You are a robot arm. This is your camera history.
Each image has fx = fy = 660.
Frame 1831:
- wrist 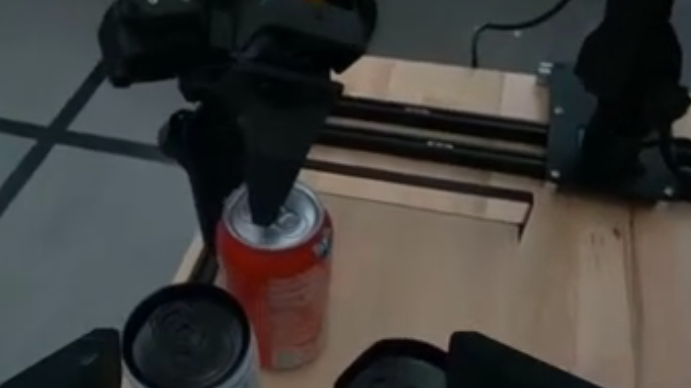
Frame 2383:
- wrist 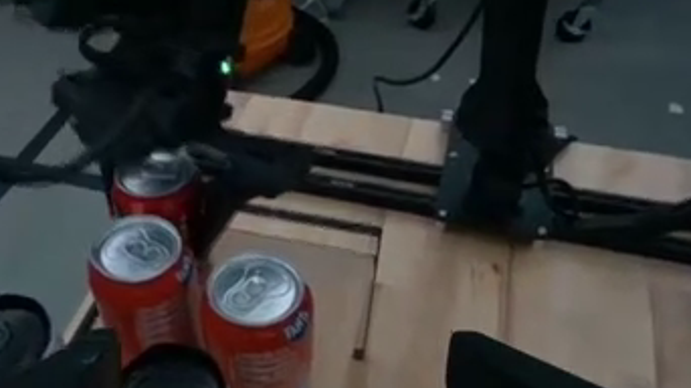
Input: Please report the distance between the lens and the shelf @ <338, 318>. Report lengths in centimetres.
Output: roughly 49.6 cm
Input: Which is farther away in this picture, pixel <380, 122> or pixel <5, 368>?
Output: pixel <380, 122>
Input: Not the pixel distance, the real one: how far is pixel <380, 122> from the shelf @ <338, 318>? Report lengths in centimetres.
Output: roughly 47.4 cm
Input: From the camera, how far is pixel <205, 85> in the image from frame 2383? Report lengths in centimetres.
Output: roughly 38.8 cm
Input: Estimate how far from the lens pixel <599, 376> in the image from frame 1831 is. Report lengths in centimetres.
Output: roughly 59.5 cm
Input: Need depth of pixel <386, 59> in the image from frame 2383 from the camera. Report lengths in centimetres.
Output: roughly 268.6 cm
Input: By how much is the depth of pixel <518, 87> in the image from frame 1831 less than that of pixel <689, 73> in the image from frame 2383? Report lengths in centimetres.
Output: 175.7 cm
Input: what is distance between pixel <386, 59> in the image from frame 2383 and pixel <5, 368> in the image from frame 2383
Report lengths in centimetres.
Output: roughly 250.7 cm
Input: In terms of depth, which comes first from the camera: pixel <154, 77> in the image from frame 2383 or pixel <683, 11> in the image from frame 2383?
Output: pixel <154, 77> in the image from frame 2383
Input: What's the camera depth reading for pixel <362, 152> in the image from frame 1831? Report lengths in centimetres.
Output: roughly 78.3 cm
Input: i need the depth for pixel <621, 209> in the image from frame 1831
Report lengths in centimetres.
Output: roughly 73.8 cm
